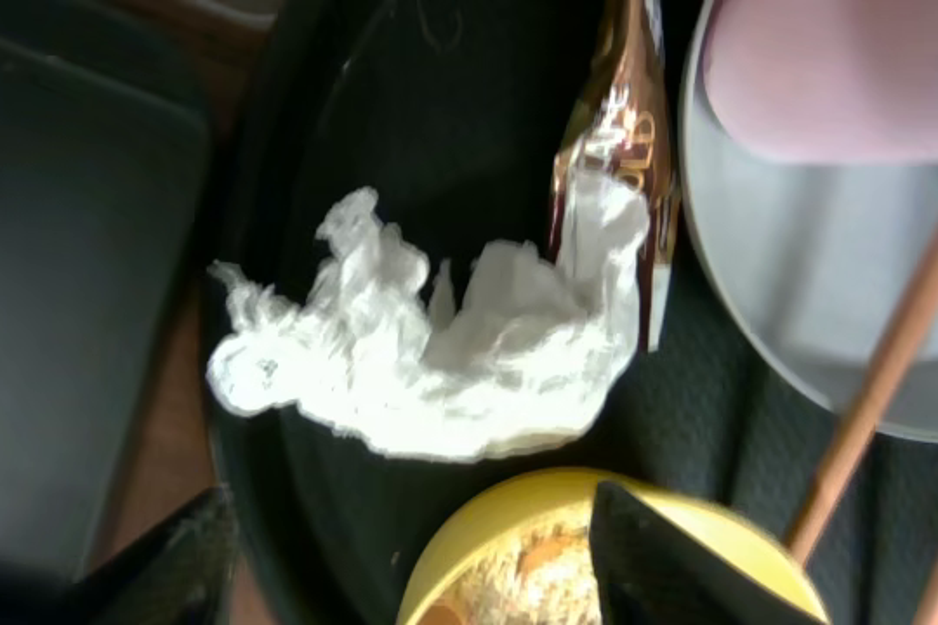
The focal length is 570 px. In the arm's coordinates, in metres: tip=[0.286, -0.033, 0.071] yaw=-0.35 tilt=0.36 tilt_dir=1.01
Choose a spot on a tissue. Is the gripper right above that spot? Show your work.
Tissue: pixel (464, 384)
Where the gripper would land: (401, 435)
Offset right in the image ≈ 0.014 m
Offset up in the image ≈ 0.014 m
Image right, in the arm's axes = (cos(yaw), sin(yaw)) = (cos(-0.35), sin(-0.35)) = (0.939, -0.343)
Image up, in the arm's axes = (-sin(yaw), cos(yaw)) = (0.343, 0.939)
Move = offset right × image right + offset up × image up = 0.014 × (0.939, -0.343) + 0.014 × (0.343, 0.939) = (0.018, 0.008) m
Target = tip + move = (0.286, -0.033) + (0.018, 0.008) = (0.304, -0.025) m
Distance to move = √(0.018² + 0.008²) = 0.01970 m
Lined up (within 0.02 m)? 0.01970 < 0.02, so yes
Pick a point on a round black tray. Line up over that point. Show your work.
Round black tray: pixel (414, 96)
Where the gripper would land: (401, 435)
Offset right in the image ≈ 0.006 m
Offset up in the image ≈ 0.089 m
Image right, in the arm's axes = (cos(yaw), sin(yaw)) = (cos(-0.35), sin(-0.35)) = (0.939, -0.343)
Image up, in the arm's axes = (-sin(yaw), cos(yaw)) = (0.343, 0.939)
Move = offset right × image right + offset up × image up = 0.006 × (0.939, -0.343) + 0.089 × (0.343, 0.939) = (0.036, 0.082) m
Target = tip + move = (0.286, -0.033) + (0.036, 0.082) = (0.322, 0.049) m
Distance to move = √(0.036² + 0.082²) = 0.090 m
Lined up already (within 0.02 m)? 0.090 ≥ 0.02, so no
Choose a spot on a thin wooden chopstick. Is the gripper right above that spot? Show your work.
Thin wooden chopstick: pixel (839, 457)
Where the gripper would land: (401, 435)
Offset right in the image ≈ 0.136 m
Offset up in the image ≈ -0.017 m
Image right, in the arm's axes = (cos(yaw), sin(yaw)) = (cos(-0.35), sin(-0.35)) = (0.939, -0.343)
Image up, in the arm's axes = (-sin(yaw), cos(yaw)) = (0.343, 0.939)
Move = offset right × image right + offset up × image up = 0.136 × (0.939, -0.343) + (-0.017) × (0.343, 0.939) = (0.122, -0.063) m
Target = tip + move = (0.286, -0.033) + (0.122, -0.063) = (0.408, -0.096) m
Distance to move = √(0.122² + (-0.063)²) = 0.137 m
Lined up (within 0.02 m)? 0.137 ≥ 0.02, so no
